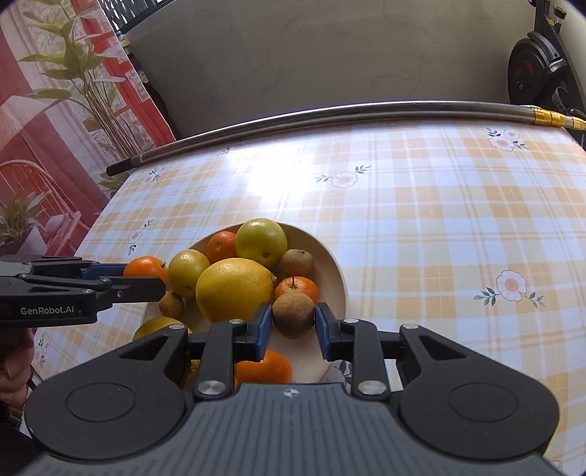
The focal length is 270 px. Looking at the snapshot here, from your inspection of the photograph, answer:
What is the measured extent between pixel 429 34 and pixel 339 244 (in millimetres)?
1295

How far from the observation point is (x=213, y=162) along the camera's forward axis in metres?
0.452

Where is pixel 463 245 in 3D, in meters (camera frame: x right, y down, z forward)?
(0.156, 0.003, 0.213)

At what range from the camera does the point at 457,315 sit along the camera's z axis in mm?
179

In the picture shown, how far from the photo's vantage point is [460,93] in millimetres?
1053

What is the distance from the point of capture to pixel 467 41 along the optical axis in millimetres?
819

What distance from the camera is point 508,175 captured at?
0.790 ft

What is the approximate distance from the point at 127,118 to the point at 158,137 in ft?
0.530

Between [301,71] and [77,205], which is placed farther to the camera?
[301,71]

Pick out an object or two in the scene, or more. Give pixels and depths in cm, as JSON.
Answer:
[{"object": "yellow-green citrus", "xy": [261, 241], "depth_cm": 23.3}, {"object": "brown kiwi", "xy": [293, 313], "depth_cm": 13.5}, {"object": "large yellow grapefruit", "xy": [233, 289], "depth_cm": 19.2}]

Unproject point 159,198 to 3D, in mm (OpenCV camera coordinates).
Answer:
(-228, -75, 433)

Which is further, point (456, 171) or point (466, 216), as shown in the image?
point (456, 171)

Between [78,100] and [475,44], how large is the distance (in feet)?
5.476

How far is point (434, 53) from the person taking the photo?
37.10 inches

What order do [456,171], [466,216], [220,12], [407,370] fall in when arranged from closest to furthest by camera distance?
[407,370] < [466,216] < [456,171] < [220,12]

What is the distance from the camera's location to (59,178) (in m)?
0.622

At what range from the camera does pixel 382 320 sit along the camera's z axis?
199mm

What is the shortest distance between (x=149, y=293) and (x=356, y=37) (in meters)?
1.364
